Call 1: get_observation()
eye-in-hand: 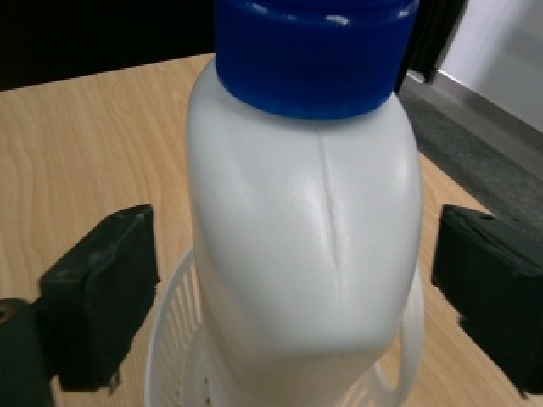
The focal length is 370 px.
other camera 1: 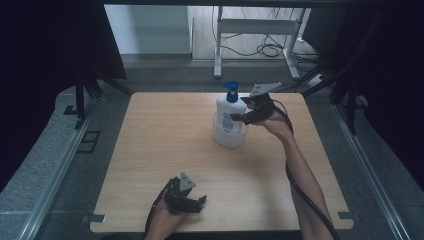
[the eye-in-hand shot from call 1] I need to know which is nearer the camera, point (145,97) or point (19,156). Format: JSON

{"estimate": "point (19,156)"}

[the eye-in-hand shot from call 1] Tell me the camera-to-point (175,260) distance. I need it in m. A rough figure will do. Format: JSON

{"estimate_m": 0.29}

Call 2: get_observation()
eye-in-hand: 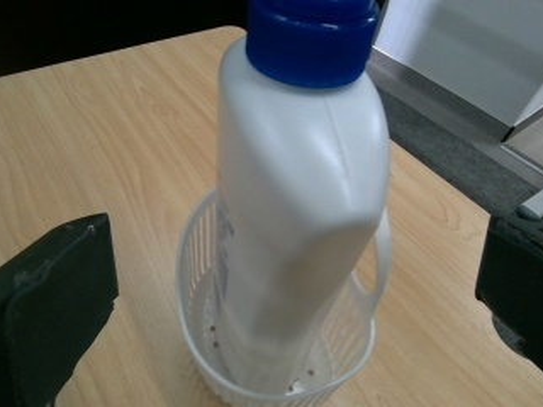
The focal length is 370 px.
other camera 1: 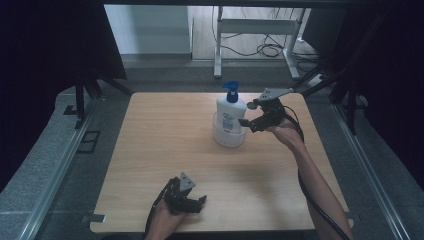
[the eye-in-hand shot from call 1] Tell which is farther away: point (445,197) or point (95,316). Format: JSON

{"estimate": "point (445,197)"}

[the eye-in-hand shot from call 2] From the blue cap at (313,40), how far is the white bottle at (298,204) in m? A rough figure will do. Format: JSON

{"estimate_m": 0.04}

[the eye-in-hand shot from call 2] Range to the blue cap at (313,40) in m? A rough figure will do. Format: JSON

{"estimate_m": 0.10}

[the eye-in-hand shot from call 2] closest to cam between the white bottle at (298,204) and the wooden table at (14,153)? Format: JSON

{"estimate": "white bottle"}

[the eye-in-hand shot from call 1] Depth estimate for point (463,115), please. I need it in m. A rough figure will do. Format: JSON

{"estimate_m": 1.53}

